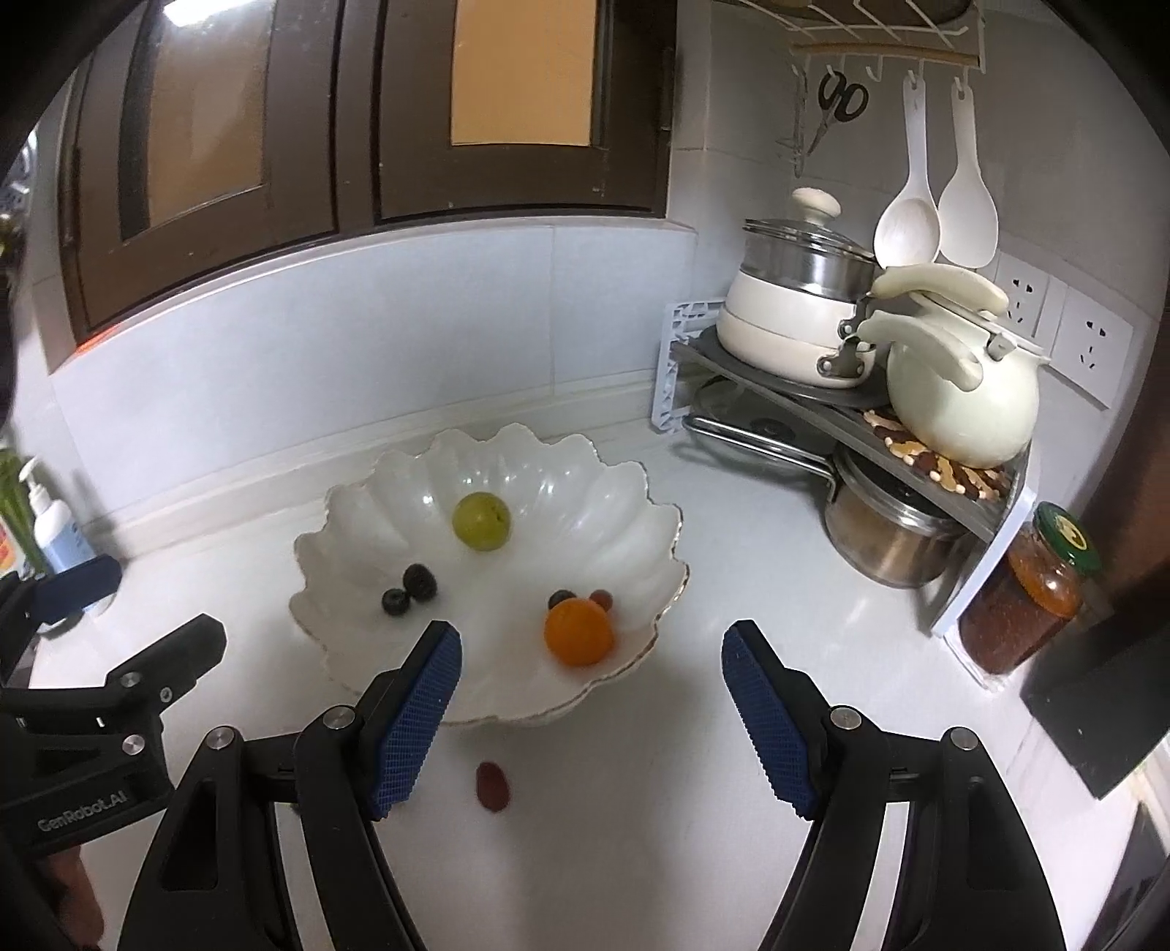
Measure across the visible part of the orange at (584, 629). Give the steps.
Physical size ≈ 4.3 cm
Opposite edges: (546, 644), (609, 620)
Size in the image = √((609 − 546)² + (644 − 620)²) = 67 px
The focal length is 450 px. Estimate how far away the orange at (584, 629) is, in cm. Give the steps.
Depth = focal length × physical size ÷ size in the image = 450 × 4.3 ÷ 67 = 28.9 cm
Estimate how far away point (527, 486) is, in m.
0.40
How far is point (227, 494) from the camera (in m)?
0.37
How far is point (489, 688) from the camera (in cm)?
27.1
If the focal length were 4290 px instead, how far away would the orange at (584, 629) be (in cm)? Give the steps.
Depth = focal length × physical size ÷ size in the image = 4290 × 4.3 ÷ 67 = 275.3 cm
